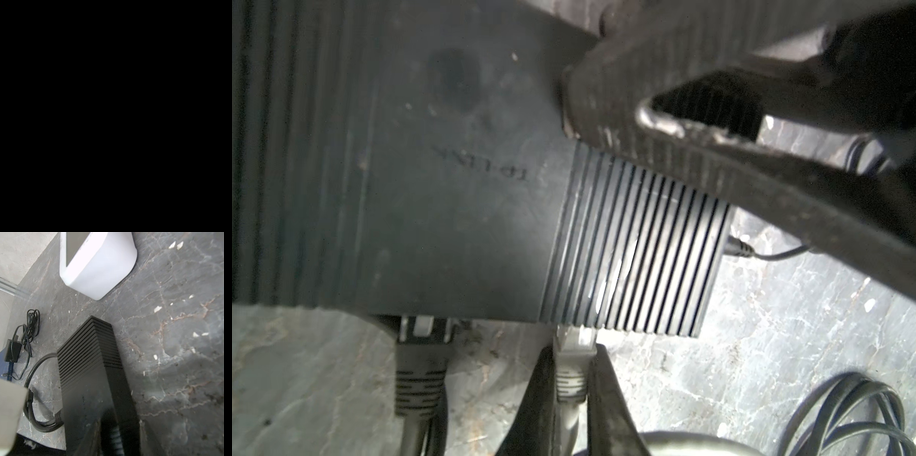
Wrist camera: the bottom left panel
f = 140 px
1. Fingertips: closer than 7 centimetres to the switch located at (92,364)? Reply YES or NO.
YES
